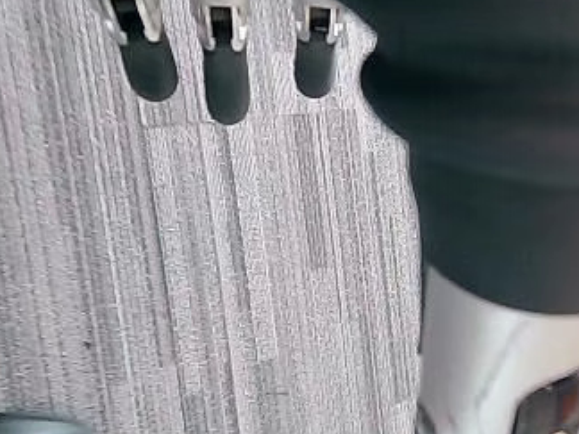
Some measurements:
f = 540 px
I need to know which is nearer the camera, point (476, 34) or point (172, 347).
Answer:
point (476, 34)
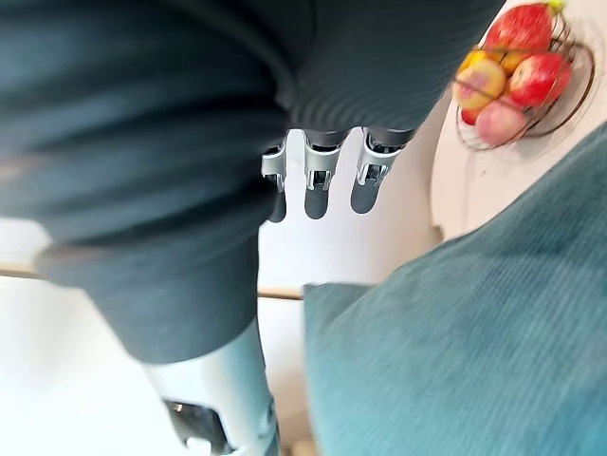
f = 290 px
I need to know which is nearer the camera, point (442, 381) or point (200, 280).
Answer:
point (200, 280)
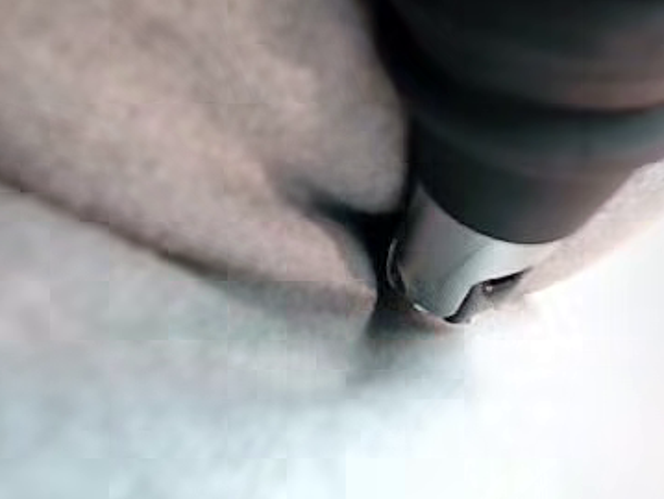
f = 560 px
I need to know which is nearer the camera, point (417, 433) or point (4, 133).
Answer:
point (4, 133)
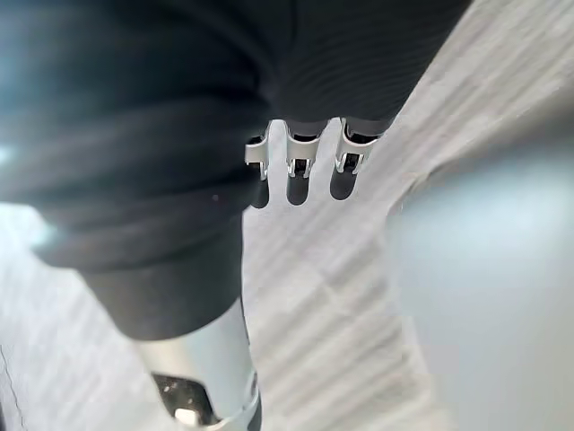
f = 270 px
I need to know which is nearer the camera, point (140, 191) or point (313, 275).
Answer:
point (140, 191)
